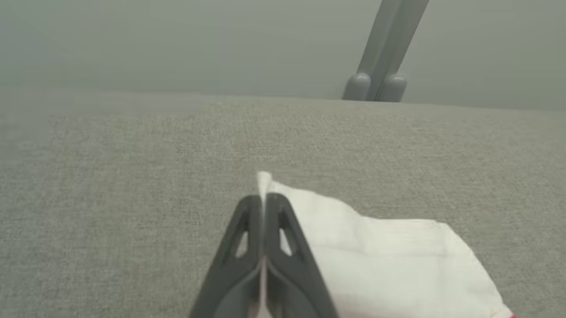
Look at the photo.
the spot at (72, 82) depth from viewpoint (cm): 55.6
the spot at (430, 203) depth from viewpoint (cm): 25.3
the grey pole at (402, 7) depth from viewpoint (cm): 59.9
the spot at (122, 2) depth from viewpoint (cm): 50.5
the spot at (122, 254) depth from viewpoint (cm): 18.3
